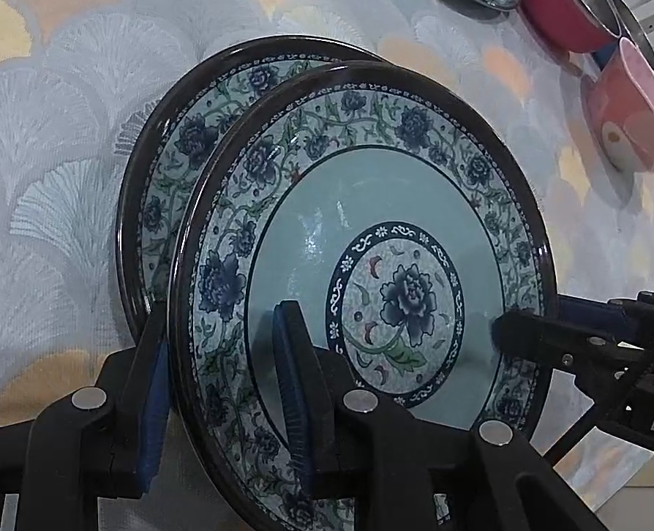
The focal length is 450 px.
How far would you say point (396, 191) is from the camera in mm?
161

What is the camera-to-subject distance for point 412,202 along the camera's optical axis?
166mm

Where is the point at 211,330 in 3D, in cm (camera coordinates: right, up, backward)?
(-2.9, -1.7, -11.1)

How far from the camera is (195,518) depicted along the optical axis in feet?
0.431

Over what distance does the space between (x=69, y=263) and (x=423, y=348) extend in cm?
12.6

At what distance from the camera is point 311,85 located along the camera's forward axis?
0.437ft

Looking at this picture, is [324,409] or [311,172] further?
[311,172]

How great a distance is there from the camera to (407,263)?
0.162 m

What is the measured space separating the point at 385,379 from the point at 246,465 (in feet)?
0.193

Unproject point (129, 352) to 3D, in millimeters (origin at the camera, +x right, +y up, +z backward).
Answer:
(-43, -20, -92)

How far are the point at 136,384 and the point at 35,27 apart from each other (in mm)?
141

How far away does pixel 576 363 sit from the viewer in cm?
14.8

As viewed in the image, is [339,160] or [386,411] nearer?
[386,411]

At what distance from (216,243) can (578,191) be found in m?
0.293

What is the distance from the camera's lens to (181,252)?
10.5 cm

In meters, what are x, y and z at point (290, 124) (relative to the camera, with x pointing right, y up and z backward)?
(-0.010, 0.042, -0.131)

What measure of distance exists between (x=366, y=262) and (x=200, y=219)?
0.063m

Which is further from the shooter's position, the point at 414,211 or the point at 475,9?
the point at 475,9

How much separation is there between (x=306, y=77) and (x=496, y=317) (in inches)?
5.00

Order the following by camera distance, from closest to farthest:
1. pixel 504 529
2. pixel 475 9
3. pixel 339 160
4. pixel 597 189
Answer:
pixel 504 529
pixel 339 160
pixel 475 9
pixel 597 189

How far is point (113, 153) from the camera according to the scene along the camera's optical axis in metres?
0.137

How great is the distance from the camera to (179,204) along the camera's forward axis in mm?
124

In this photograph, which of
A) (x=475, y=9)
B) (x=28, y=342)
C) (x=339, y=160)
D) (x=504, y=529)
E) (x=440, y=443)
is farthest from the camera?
(x=475, y=9)
